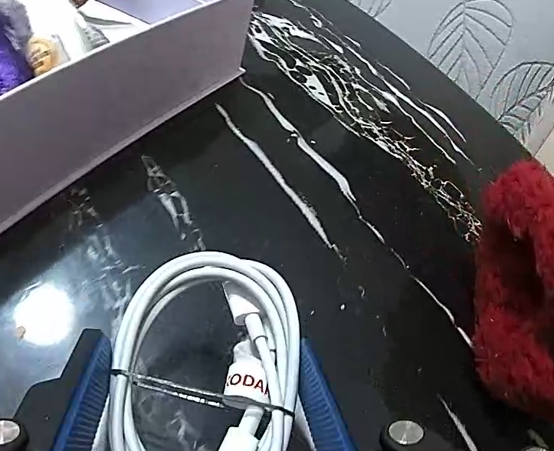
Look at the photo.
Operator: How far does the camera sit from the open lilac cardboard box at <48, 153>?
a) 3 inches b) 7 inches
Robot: b) 7 inches
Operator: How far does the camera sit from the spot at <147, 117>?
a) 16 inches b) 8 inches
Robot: b) 8 inches
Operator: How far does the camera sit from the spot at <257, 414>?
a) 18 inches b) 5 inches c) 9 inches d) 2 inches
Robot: b) 5 inches
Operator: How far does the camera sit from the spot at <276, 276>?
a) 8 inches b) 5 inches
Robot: b) 5 inches
